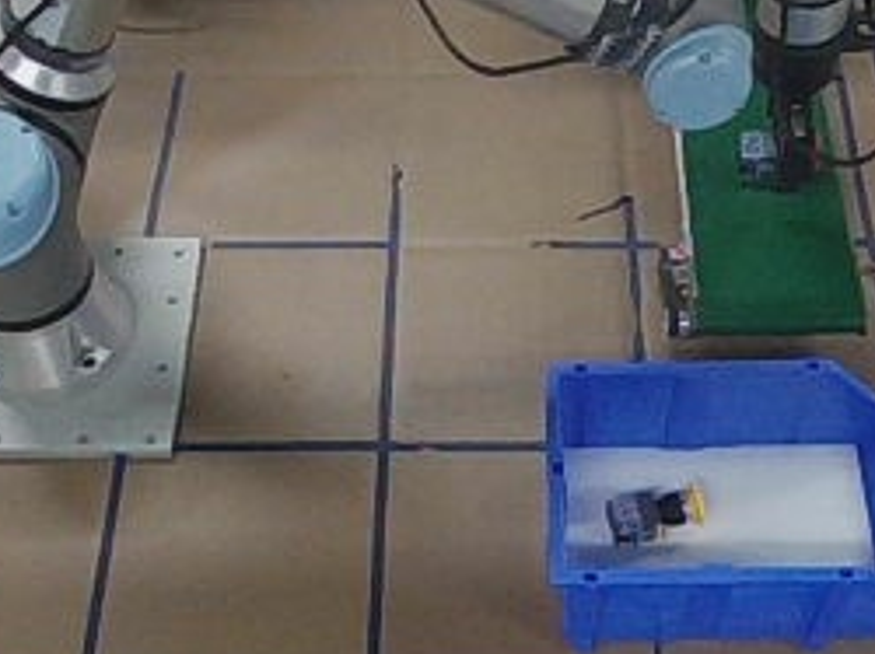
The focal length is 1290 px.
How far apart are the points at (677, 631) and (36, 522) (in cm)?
57.1
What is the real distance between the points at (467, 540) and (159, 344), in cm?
35.9
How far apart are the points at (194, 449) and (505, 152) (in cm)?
46.2
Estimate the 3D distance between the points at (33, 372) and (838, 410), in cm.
71.5
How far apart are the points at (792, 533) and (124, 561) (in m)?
0.578
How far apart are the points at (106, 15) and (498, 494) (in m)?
0.507
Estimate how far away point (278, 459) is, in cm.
117.8
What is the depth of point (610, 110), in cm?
139.0
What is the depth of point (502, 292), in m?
1.265
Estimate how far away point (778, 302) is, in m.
1.169
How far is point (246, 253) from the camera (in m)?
1.296
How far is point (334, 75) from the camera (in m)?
1.422
